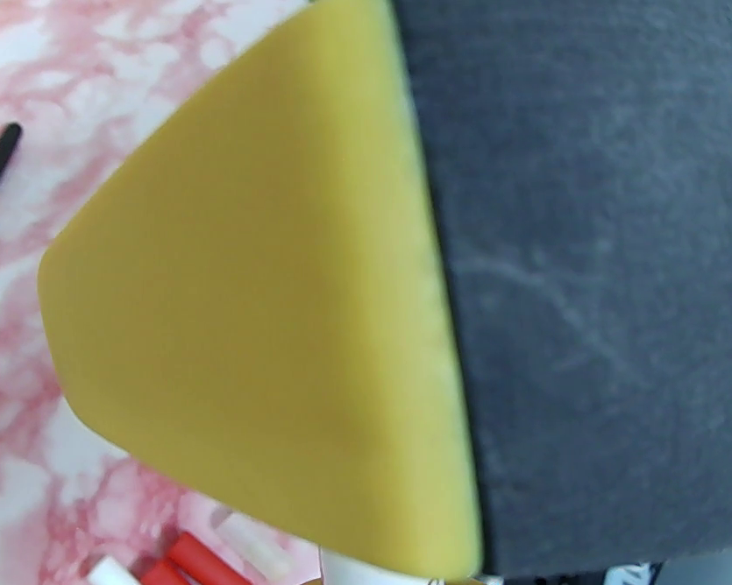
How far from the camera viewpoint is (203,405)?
0.04 metres

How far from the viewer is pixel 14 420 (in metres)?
0.23

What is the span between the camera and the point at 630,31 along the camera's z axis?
0.03 metres

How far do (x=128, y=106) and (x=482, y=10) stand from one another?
369 mm

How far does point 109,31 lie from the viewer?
0.37 m

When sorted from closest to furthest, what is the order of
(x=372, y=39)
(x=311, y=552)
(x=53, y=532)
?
(x=372, y=39), (x=53, y=532), (x=311, y=552)

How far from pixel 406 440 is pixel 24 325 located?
27.6cm

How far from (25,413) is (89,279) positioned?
0.24 m

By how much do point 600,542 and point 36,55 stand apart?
16.68 inches

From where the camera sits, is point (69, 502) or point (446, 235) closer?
point (446, 235)

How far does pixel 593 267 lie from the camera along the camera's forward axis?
0.03 metres

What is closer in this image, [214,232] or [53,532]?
[214,232]

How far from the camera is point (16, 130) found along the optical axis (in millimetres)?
285

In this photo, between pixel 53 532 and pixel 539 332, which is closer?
pixel 539 332

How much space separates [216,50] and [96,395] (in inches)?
16.67

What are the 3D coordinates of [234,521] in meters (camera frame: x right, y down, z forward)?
(-0.061, 0.104, 0.251)

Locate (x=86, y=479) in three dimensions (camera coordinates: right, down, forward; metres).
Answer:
(-0.124, 0.081, 0.230)

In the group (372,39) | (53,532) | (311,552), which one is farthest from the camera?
(311,552)

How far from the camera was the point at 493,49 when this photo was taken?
0.03 metres

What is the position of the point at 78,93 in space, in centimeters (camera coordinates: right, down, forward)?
(-18.7, -13.0, 33.3)

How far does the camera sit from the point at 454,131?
3.0cm

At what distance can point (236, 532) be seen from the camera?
0.815 feet
